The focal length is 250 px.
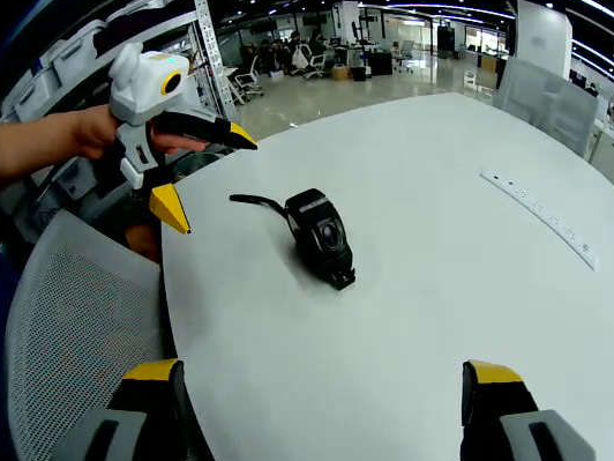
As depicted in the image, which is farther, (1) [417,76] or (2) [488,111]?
(1) [417,76]

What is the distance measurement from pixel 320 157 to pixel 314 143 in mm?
73

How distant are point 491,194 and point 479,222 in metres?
0.090

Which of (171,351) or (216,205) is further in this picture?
(216,205)

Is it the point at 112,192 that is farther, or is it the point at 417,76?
the point at 417,76

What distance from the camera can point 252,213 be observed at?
396 millimetres

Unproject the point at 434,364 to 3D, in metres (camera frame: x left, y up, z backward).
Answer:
(-0.124, -0.128, -0.188)

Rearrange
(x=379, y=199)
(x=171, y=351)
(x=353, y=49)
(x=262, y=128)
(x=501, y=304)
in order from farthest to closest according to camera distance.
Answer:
(x=353, y=49), (x=262, y=128), (x=379, y=199), (x=171, y=351), (x=501, y=304)

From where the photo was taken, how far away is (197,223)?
408mm

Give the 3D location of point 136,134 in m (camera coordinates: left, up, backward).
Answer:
(0.171, 0.100, -0.189)

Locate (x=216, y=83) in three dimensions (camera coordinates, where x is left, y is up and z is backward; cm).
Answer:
(37.4, 60.8, -82.9)

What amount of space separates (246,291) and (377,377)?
18.2cm

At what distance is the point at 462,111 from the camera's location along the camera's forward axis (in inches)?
24.69

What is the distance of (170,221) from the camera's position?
0.642 feet

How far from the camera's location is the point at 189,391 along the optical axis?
0.205 m

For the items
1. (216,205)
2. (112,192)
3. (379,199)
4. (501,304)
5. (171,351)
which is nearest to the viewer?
(501,304)

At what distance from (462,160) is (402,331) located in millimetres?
389

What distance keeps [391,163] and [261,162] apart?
10.76 inches

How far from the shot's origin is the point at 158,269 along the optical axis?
35.5cm

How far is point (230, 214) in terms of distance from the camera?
0.406m

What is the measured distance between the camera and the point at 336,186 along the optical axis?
40.6 centimetres

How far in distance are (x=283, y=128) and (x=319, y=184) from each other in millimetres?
2542

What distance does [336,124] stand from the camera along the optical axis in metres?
0.603
